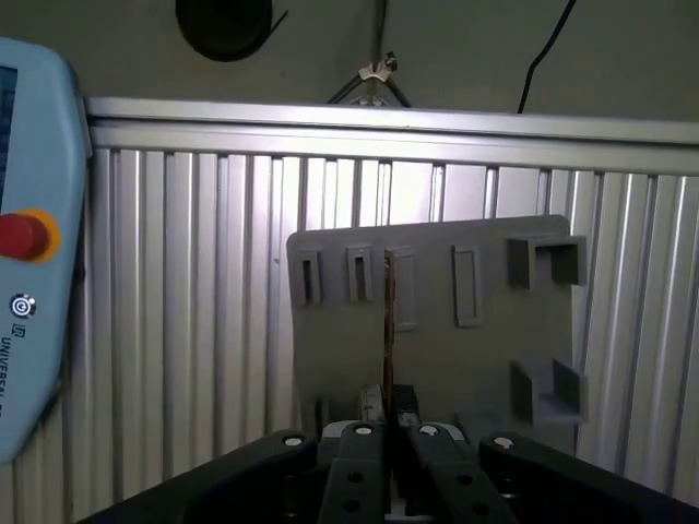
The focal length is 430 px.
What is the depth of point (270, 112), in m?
0.309
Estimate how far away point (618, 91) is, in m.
1.065
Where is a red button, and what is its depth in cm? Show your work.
Pixel: (23, 234)
Edges: (24, 215), (24, 259)
Size in pixels = 259 - 215 = 44 px
Physical size: about 2.8 cm
Distance from the camera = focal length * physical size / size in pixels = 430 * 2.8 / 44 = 27.4 cm
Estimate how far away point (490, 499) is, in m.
0.082
